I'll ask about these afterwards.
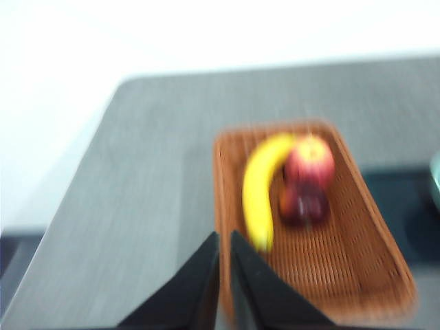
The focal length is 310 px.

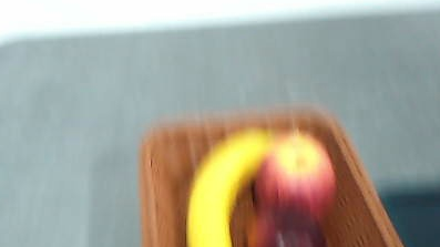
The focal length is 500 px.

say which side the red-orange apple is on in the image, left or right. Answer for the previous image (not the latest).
right
